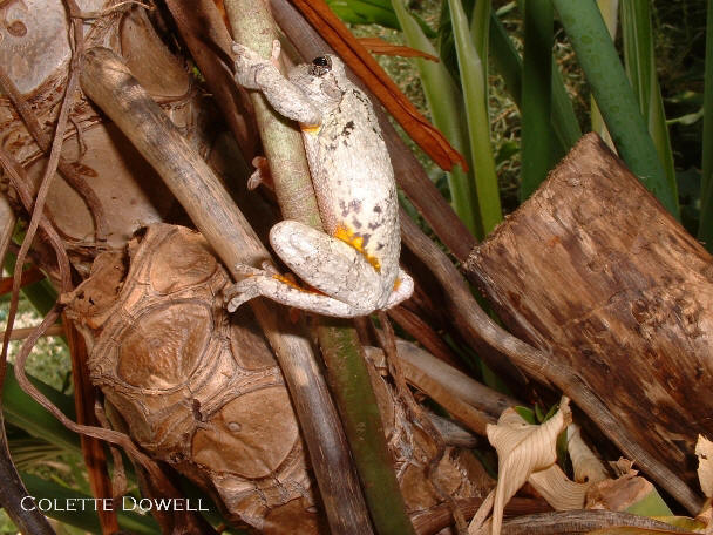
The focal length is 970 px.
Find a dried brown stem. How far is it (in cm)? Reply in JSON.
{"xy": [537, 363], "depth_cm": 19.2}
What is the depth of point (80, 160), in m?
0.185
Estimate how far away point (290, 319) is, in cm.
17.7
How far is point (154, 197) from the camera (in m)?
0.193
